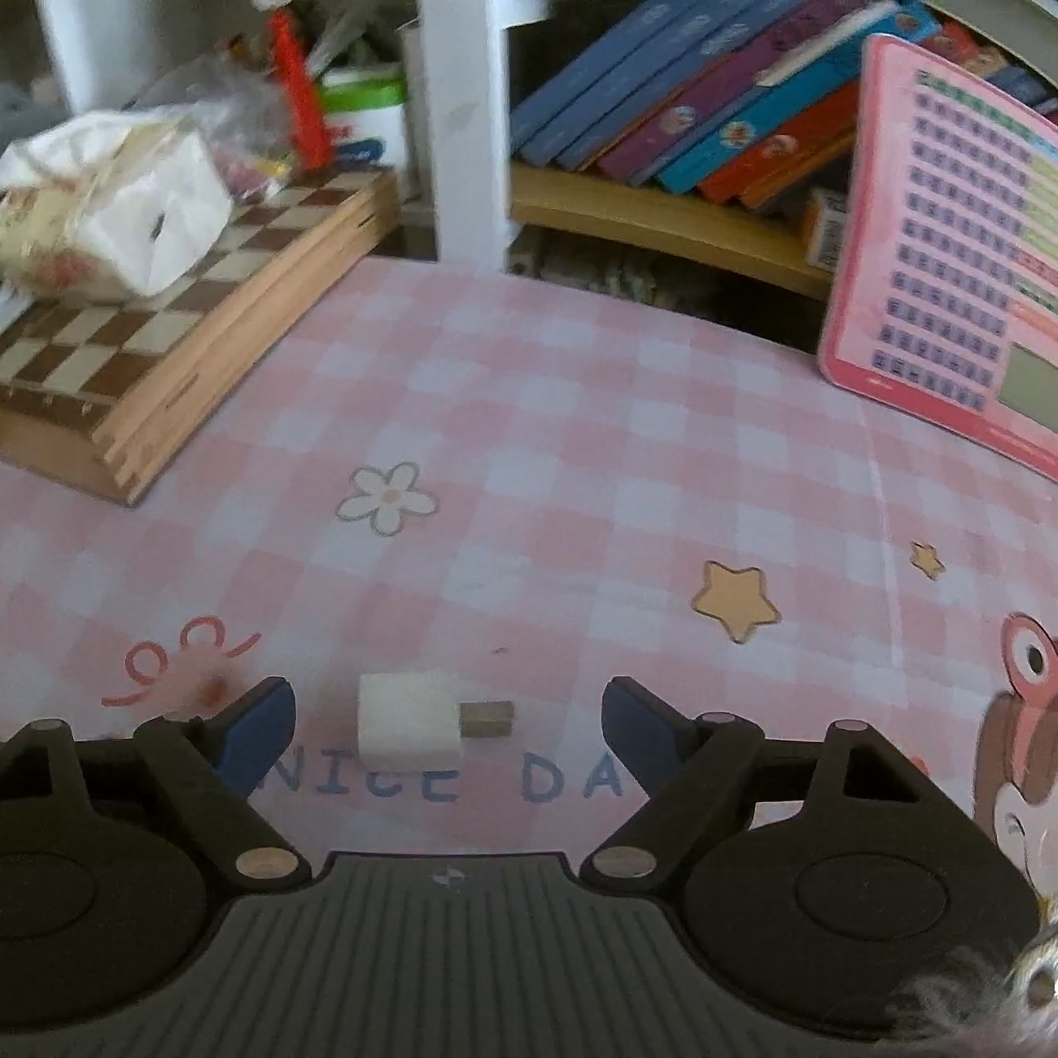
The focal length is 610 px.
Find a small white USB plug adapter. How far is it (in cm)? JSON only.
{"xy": [413, 729], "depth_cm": 15.9}
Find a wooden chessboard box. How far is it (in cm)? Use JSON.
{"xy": [181, 310], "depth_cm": 25.6}
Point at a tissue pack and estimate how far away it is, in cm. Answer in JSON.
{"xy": [107, 212], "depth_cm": 21.8}
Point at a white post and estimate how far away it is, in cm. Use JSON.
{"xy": [465, 131], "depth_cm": 28.3}
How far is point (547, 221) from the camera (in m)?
0.339
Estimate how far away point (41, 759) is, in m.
0.072
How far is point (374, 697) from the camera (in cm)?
16.4
